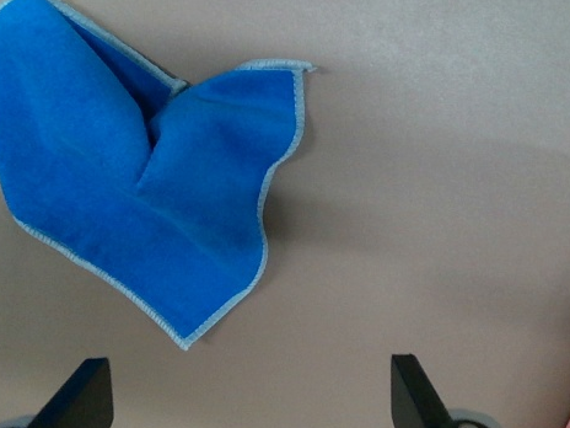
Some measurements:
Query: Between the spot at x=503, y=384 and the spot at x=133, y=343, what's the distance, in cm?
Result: 26.8 cm
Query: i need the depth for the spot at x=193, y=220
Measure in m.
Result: 0.274 m
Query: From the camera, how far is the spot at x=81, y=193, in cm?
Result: 31.7 cm
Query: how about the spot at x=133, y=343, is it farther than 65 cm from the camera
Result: no
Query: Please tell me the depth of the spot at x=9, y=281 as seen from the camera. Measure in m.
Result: 0.349 m
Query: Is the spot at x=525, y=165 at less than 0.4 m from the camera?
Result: yes
